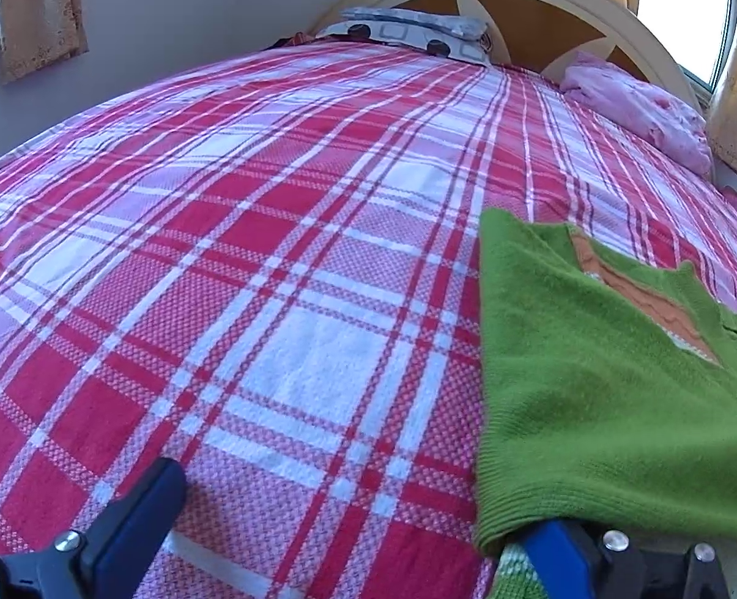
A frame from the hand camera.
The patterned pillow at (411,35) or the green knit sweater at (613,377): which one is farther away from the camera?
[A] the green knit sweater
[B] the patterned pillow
B

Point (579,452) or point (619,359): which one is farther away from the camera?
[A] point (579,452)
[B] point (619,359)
B

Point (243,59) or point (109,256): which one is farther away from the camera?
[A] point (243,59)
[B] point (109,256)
A

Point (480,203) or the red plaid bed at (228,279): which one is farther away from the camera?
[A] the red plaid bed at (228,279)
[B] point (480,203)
B

